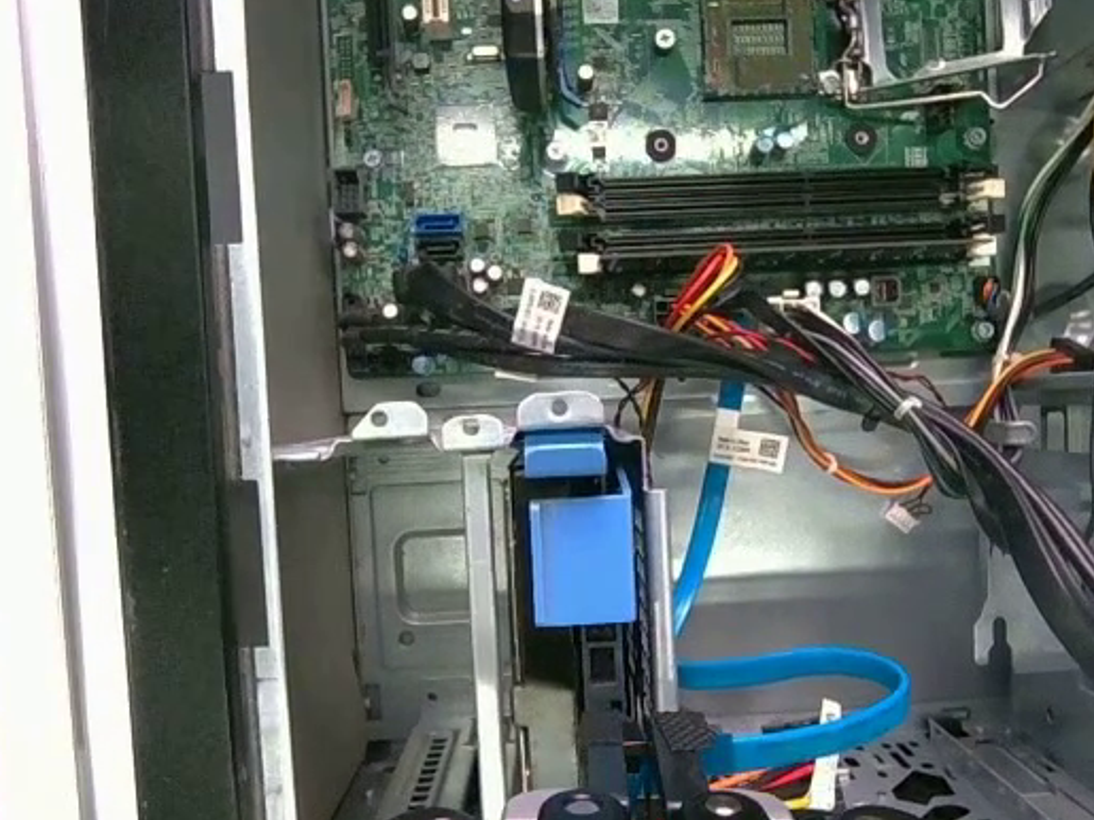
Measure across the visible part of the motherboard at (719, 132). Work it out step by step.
Physical size ≈ 24.1 cm
Edge pixels: (332, 132), (990, 132)
Apparent size = 990 - 332 = 658 px
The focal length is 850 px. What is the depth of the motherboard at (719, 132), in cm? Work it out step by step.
Depth = focal length * physical size / apparent size = 850 * 24.1 / 658 = 31.1 cm
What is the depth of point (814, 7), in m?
0.308
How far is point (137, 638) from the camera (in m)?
0.152
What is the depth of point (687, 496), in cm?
33.0
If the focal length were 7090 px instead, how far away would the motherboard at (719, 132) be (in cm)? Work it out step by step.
Depth = focal length * physical size / apparent size = 7090 * 24.1 / 658 = 259.7 cm
